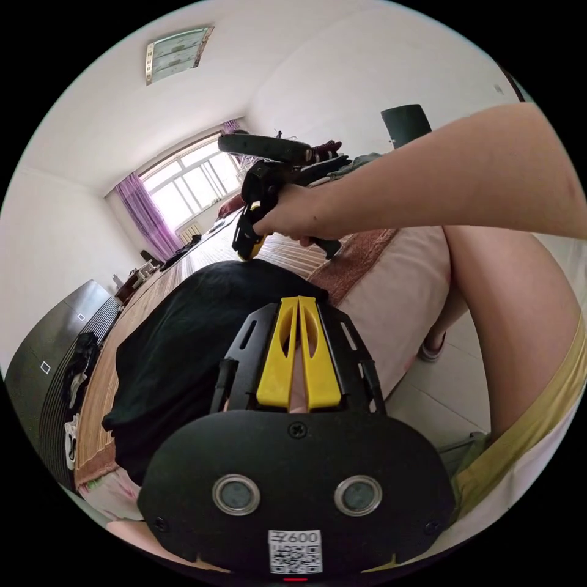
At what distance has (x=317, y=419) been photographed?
5.1 cm

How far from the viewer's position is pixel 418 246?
0.266m

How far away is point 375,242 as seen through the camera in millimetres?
288

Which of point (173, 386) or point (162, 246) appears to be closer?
point (173, 386)

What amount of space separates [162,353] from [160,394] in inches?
3.24

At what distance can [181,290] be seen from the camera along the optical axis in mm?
379

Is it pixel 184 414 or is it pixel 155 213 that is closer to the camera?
pixel 184 414

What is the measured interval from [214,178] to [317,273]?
5827mm

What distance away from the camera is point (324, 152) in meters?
0.855

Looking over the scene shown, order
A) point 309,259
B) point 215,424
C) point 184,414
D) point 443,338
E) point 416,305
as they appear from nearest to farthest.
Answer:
point 215,424, point 184,414, point 416,305, point 309,259, point 443,338

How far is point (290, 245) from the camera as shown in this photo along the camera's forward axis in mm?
431

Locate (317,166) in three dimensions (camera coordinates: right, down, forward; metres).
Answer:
(0.123, -0.810, 0.862)

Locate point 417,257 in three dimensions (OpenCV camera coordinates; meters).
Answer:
(0.215, -0.076, 0.260)

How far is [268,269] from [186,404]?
0.888ft

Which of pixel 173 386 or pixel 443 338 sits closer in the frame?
pixel 173 386

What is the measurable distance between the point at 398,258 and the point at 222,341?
12.41 inches

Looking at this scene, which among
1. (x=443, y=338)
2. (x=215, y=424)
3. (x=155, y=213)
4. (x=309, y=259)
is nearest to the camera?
(x=215, y=424)

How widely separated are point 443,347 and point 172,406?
115.0 cm

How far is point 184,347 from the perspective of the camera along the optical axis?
0.249 meters

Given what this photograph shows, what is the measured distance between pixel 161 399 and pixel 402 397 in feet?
3.312

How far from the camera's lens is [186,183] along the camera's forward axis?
147.16 inches

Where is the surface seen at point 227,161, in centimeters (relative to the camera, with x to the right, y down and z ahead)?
(-214.6, -424.6, 400.7)

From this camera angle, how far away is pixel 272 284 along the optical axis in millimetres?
281
